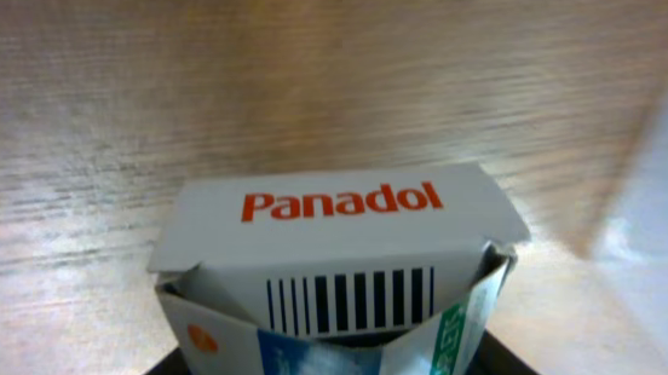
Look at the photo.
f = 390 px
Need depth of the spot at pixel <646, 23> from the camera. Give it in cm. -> Maybe 10.4 centimeters.
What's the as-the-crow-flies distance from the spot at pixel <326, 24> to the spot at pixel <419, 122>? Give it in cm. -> About 3.8 centimeters, straight-line.
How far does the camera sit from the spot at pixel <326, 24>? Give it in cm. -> Looks like 9.4 centimeters.
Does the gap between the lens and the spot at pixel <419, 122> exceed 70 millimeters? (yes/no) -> yes
